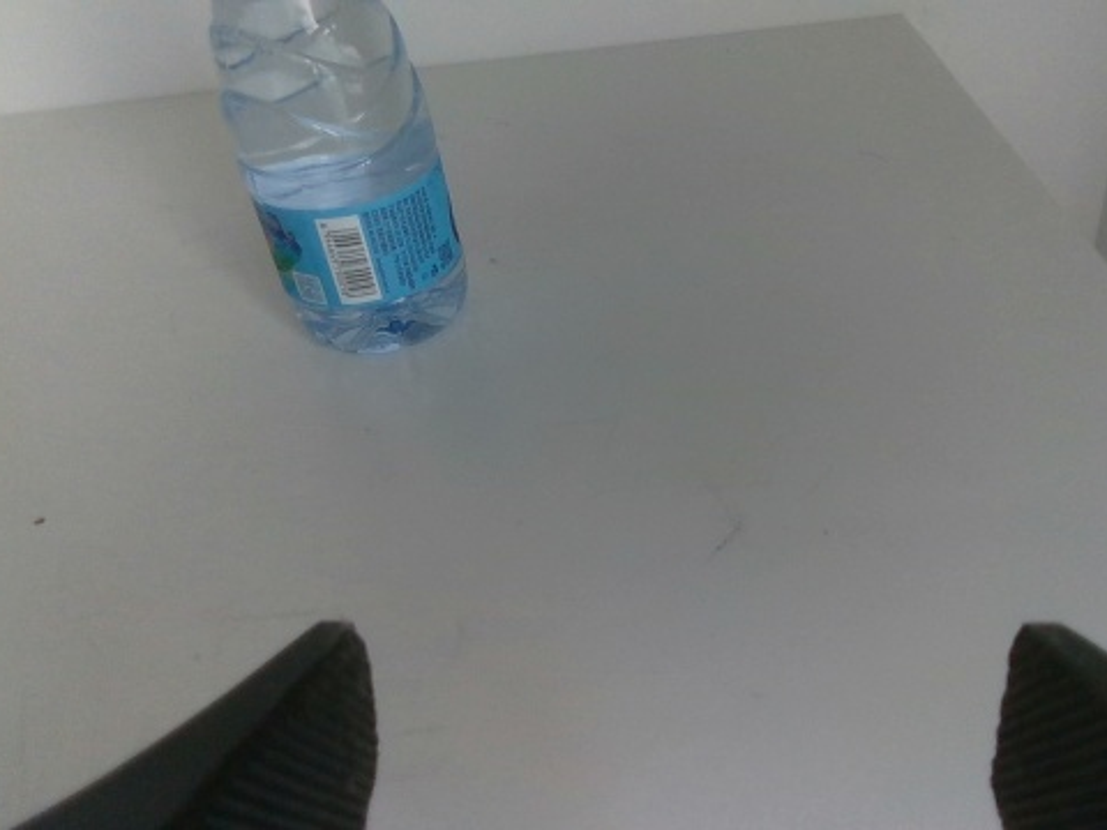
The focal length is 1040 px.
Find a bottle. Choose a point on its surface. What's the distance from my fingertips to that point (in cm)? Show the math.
Where the fingertips would meet: pixel (683, 701), depth ≈ 11.9 cm
Bottle: pixel (324, 107), depth ≈ 32.9 cm
Forward = object depth - fingertip depth = 32.9 - 11.9 = 21.0 cm
Right of the fingertips ≈ -10.0 cm
Down from the fingertips ≈ -13.1 cm
Straight-line distance = √(forward² + right² + down²) = √(21.0² + (-10.0)² + (-13.1)²) = 26.7 cm
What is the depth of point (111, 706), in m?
0.268
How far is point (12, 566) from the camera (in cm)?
31.2
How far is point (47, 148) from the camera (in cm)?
56.0
